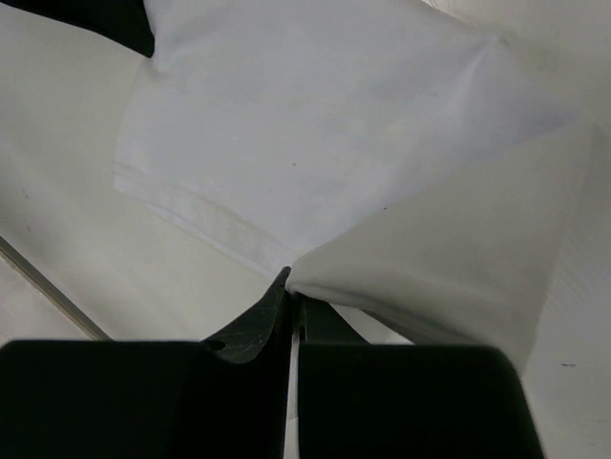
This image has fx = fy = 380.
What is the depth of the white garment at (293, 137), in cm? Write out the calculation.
Real size ≈ 24.6 cm
Opposite edges: (119, 137), (537, 137)
Size in the image = 537 - 119 = 418 px
Depth = focal length * real size / size in the image = 380 * 24.6 / 418 = 22.4 cm
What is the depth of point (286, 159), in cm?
22.0
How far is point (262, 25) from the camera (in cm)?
19.2
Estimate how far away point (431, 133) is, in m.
0.191
